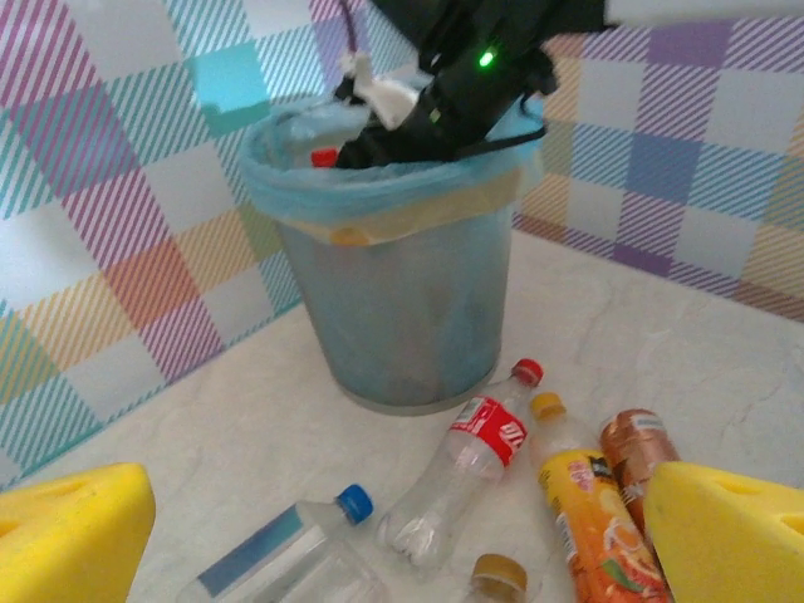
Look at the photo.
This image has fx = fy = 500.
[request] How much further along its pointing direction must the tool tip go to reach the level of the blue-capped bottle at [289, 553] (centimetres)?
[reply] 19.4 cm or so.
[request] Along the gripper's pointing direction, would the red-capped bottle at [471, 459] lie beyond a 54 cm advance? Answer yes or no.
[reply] No.
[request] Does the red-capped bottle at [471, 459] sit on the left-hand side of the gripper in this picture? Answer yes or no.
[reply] No.
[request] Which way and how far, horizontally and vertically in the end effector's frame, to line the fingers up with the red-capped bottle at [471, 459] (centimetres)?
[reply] To center the red-capped bottle at [471, 459] on the tool axis, the gripper moves 6.7 cm to the right and 23.9 cm down.
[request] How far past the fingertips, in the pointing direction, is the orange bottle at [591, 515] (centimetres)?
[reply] About 19.3 cm.
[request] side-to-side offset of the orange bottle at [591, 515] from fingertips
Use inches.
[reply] Probably 5.8 in to the right.
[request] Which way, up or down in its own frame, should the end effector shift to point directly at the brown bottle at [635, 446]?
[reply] For pointing at the brown bottle at [635, 446], the required vertical shift in the tool frame is down.
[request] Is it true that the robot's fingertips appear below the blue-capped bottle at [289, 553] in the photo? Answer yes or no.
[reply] No.
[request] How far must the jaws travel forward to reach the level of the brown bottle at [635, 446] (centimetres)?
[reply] Close to 24.9 cm.
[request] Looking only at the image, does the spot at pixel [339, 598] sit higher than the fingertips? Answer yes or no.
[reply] No.
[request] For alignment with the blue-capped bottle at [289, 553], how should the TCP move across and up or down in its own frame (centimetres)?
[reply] You'd move 8.4 cm to the left and 27.6 cm down.
